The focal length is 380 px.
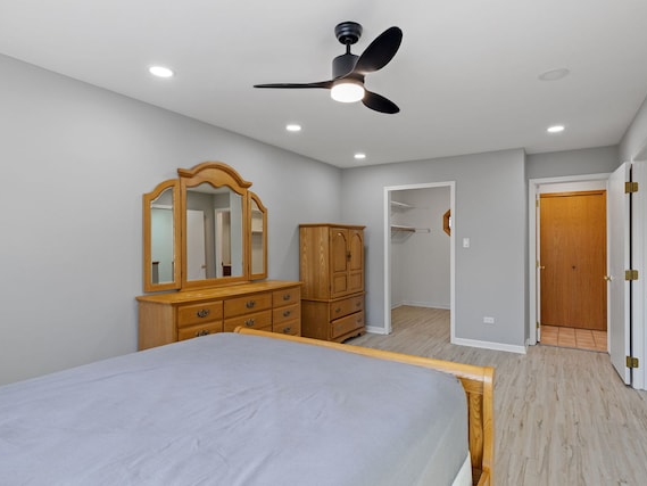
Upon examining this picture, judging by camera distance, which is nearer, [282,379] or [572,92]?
[282,379]

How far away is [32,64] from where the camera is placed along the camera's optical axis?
2.51 m

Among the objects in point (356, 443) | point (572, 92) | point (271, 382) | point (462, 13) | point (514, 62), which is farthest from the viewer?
point (572, 92)

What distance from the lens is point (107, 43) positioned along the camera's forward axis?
2.25 m

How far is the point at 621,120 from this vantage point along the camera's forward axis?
3453mm

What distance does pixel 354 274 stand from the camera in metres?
5.18

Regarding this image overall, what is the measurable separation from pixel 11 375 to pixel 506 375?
404 cm

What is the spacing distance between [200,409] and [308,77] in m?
2.24

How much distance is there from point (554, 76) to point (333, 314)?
10.9 feet

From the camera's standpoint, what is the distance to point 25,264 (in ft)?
8.14

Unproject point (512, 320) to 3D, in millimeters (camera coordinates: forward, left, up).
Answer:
(4530, -2295, -939)

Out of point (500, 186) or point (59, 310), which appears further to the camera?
point (500, 186)

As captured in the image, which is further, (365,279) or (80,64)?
(365,279)

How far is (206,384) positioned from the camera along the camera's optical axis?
1.52 metres

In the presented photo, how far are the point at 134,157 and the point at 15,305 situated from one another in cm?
133

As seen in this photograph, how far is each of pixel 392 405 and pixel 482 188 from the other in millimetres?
4063

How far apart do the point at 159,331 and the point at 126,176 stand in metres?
1.24

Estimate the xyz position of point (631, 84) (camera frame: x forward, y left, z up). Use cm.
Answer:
(270, -226, 116)

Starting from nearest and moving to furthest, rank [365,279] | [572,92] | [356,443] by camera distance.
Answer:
1. [356,443]
2. [572,92]
3. [365,279]

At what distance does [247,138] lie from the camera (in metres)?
4.17

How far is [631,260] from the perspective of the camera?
3402mm

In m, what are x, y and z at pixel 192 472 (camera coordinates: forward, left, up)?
(0.93, 0.32, -0.56)

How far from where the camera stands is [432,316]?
6590 millimetres
